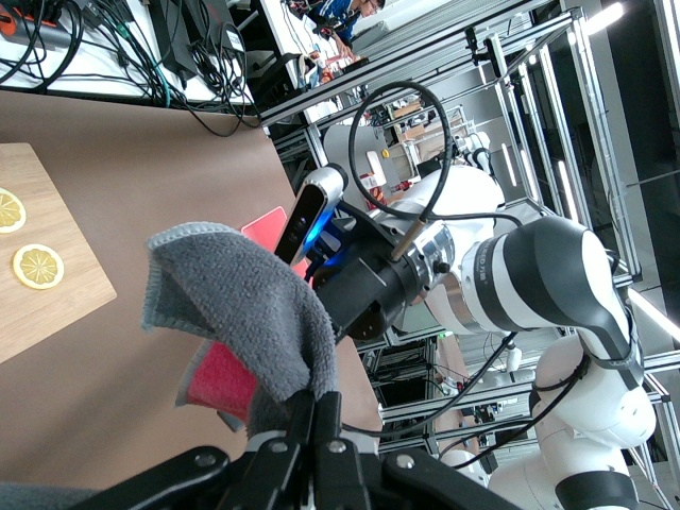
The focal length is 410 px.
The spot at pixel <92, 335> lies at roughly 23 inches from the camera.
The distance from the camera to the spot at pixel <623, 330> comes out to 14 inches.
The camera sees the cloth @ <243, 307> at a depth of 6 inches.
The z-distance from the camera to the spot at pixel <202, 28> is 43 inches.
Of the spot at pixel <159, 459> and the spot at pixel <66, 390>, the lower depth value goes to the spot at pixel <66, 390>.
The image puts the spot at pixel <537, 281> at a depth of 13 inches.
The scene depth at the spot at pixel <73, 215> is 24 inches.
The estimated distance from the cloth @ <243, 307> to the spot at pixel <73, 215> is 23 inches.
